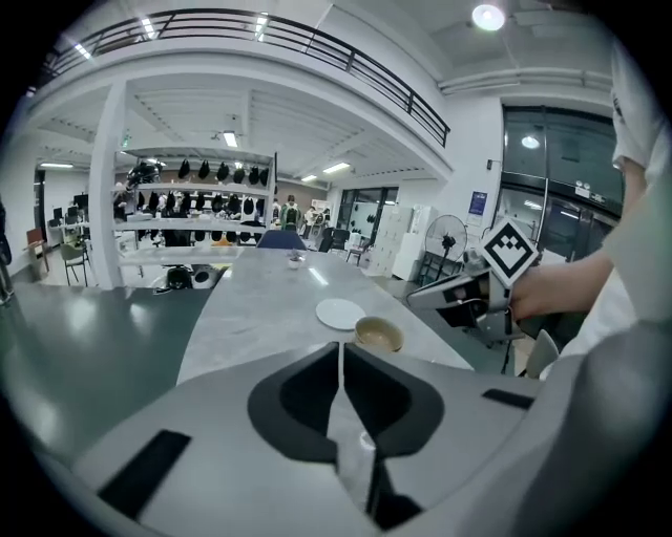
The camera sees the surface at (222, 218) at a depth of 1.81 m.
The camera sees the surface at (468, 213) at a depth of 2.49 m.
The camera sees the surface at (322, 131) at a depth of 2.48 m.
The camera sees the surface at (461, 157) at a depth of 2.44 m.
